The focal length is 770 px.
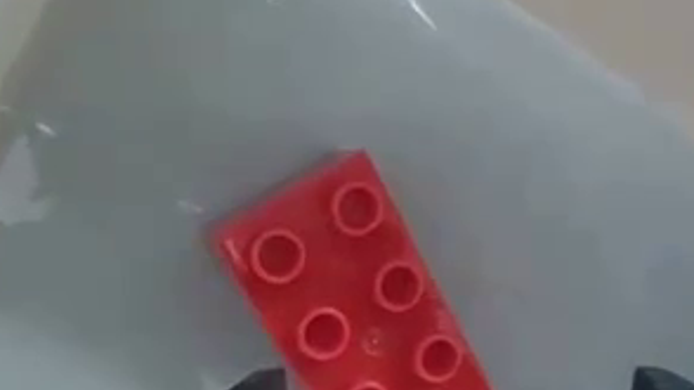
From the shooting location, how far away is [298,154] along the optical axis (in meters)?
0.16

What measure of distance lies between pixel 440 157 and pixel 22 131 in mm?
83

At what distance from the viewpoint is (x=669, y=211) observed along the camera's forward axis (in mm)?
180

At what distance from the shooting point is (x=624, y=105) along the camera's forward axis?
17.6 cm

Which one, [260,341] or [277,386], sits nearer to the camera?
[277,386]

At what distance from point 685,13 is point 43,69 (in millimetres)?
122

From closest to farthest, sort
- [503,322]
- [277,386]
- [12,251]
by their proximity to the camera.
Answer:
[277,386], [12,251], [503,322]

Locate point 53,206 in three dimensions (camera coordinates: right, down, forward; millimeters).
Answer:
(-56, 3, 150)

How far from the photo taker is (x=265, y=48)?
6.14 inches

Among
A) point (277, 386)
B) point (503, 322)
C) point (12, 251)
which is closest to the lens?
point (277, 386)

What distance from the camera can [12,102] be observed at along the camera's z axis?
0.15 m

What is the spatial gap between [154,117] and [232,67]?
0.059ft

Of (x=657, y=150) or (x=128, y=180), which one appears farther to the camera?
(x=657, y=150)

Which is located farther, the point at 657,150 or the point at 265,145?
the point at 657,150

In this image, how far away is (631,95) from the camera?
17.6 centimetres

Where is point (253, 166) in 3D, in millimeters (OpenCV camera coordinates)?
(-19, -5, 158)

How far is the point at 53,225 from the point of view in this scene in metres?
0.15

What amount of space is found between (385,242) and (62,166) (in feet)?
0.21

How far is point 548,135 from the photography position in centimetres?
17.2

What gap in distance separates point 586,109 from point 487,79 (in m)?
0.03

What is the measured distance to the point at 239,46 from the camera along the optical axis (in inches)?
6.10

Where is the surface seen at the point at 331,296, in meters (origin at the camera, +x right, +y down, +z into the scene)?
(-0.003, 0.019, 0.144)

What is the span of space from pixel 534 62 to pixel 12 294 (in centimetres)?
11.8
